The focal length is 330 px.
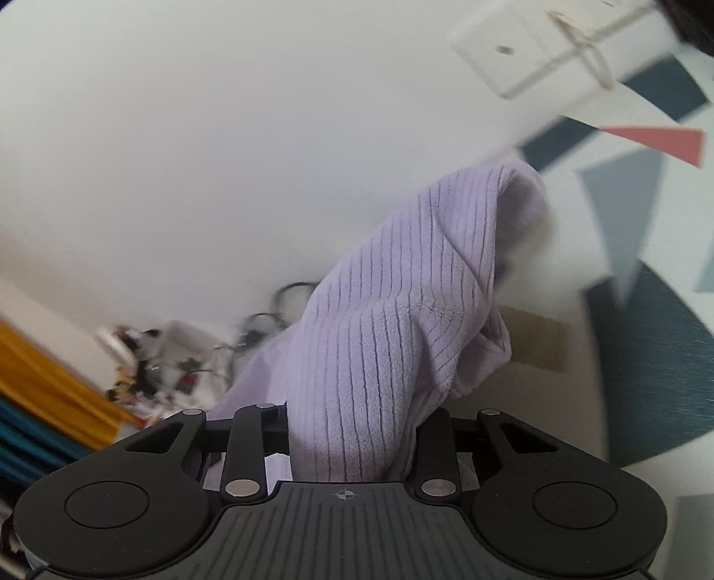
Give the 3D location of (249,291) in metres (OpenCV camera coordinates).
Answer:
(-0.179, -0.044, 0.640)

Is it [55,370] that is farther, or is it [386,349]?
[55,370]

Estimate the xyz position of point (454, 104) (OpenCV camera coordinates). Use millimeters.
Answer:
(127, -238, 315)

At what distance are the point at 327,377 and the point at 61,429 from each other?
1609mm

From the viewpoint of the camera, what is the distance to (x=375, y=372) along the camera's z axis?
85 millimetres

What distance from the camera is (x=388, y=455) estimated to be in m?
0.08

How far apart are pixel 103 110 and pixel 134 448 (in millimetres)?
511

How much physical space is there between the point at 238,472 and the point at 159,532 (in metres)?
0.02

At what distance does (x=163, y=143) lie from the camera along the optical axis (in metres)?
0.39

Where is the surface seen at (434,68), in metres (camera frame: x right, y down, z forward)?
(0.100, -0.265, 0.284)

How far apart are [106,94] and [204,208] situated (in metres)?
0.25

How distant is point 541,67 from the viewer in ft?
0.82

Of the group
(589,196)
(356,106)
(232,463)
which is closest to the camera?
(232,463)

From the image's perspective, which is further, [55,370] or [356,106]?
[55,370]

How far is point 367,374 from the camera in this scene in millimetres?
85

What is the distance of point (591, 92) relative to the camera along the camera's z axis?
0.25 meters

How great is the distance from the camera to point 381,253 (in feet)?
0.34

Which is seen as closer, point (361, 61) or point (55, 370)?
point (361, 61)

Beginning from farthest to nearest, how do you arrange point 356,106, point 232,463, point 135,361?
1. point 135,361
2. point 356,106
3. point 232,463

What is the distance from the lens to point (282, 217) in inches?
19.15

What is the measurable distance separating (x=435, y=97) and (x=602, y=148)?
197 millimetres

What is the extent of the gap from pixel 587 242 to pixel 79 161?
0.70m

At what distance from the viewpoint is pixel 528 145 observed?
1.133 ft
